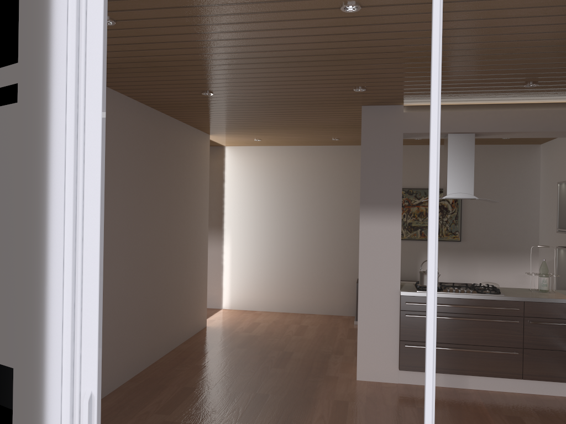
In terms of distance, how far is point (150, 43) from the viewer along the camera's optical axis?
3.10m

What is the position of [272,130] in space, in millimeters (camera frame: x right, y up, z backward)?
(-140, 1066, -6367)

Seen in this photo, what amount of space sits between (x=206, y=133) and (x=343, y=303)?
3393 mm

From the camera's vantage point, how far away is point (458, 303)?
4575mm

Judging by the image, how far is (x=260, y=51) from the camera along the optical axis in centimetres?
320

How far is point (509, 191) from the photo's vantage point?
7321 millimetres

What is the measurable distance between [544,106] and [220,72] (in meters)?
3.00

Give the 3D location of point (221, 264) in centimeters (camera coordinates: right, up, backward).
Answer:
(-102, -88, -813)

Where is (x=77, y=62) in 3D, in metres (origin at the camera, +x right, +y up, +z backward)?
(-0.66, 0.48, -1.58)

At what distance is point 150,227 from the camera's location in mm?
5098

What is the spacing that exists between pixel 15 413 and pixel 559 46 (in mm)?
3372

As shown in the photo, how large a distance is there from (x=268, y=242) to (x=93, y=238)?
6.42 metres

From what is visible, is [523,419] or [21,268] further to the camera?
[523,419]

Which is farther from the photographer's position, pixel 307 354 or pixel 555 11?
pixel 307 354

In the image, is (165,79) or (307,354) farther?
(307,354)

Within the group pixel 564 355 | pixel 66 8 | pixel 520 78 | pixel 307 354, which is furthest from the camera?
pixel 307 354

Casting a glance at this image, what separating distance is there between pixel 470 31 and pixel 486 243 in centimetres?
524

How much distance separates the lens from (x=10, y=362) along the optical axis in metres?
1.61

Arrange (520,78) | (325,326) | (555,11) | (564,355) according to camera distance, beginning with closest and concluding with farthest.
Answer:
(555,11), (520,78), (564,355), (325,326)

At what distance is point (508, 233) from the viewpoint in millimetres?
7327

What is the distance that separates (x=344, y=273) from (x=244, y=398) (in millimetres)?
3757

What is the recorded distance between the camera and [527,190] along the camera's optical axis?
727 cm

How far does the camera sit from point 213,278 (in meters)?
8.16
